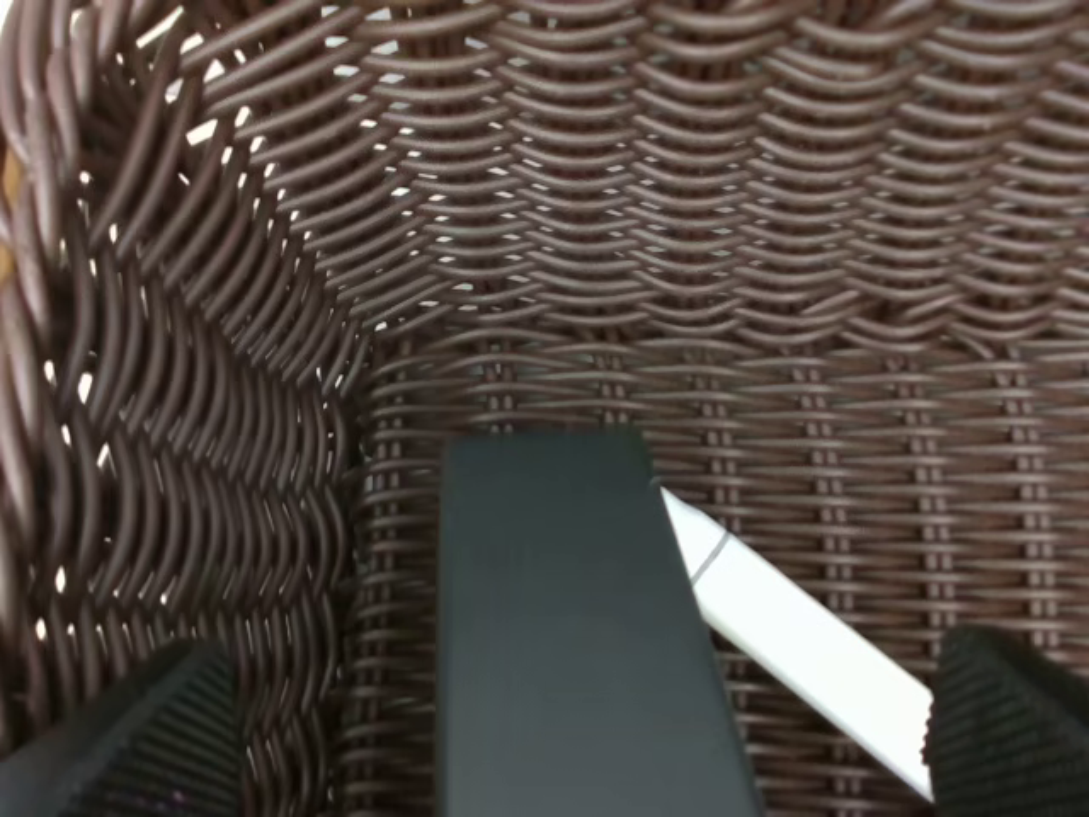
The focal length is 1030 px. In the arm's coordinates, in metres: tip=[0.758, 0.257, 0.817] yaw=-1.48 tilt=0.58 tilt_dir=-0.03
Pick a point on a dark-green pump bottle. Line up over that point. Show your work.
Dark-green pump bottle: at (570, 613)
Going straight down, the gripper lands at: (581, 667)
Gap right in the picture ≈ 0.000 m
Gap up in the picture ≈ 0.006 m
Picture right, in the arm's axes = (cos(yaw), sin(yaw)) = (cos(-1.48), sin(-1.48)) = (0.091, -0.996)
Picture up, in the arm's axes = (-sin(yaw), cos(yaw)) = (0.996, 0.091)
Move = gap right · picture right + gap up · picture up = 0.000 · (0.091, -0.996) + 0.006 · (0.996, 0.091) = (0.006, 0.001) m
Target = tip + move = (0.758, 0.257) + (0.006, 0.001) = (0.764, 0.258) m
Length of the move = √(0.006² + 0.001²) = 0.006 m
Lined up before moving (within 0.02 m)? 0.006 < 0.02, so yes
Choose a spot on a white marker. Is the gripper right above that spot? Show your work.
White marker: at (802, 639)
Going straight down, the gripper lands at: (581, 667)
Gap right in the picture ≈ 0.047 m
Gap up in the picture ≈ 0.001 m
Picture right, in the arm's axes = (cos(yaw), sin(yaw)) = (cos(-1.48), sin(-1.48)) = (0.091, -0.996)
Picture up, in the arm's axes = (-sin(yaw), cos(yaw)) = (0.996, 0.091)
Move = gap right · picture right + gap up · picture up = 0.047 · (0.091, -0.996) + 0.001 · (0.996, 0.091) = (0.005, -0.047) m
Target = tip + move = (0.758, 0.257) + (0.005, -0.047) = (0.763, 0.210) m
Length of the move = √(0.005² + (-0.047)²) = 0.047 m
Lined up (within 0.02 m)? 0.047 ≥ 0.02, so no
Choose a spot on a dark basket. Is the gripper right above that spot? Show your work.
Dark basket: at (683, 205)
Going straight down, the gripper lands at: (581, 667)
Gap right in the picture ≈ 0.025 m
Gap up in the picture ≈ 0.078 m
Picture right, in the arm's axes = (cos(yaw), sin(yaw)) = (cos(-1.48), sin(-1.48)) = (0.091, -0.996)
Picture up, in the arm's axes = (-sin(yaw), cos(yaw)) = (0.996, 0.091)
Move = gap right · picture right + gap up · picture up = 0.025 · (0.091, -0.996) + 0.078 · (0.996, 0.091) = (0.080, -0.018) m
Target = tip + move = (0.758, 0.257) + (0.080, -0.018) = (0.838, 0.239) m
Length of the move = √(0.080² + (-0.018)²) = 0.082 m
Lined up (within 0.02 m)? 0.082 ≥ 0.02, so no
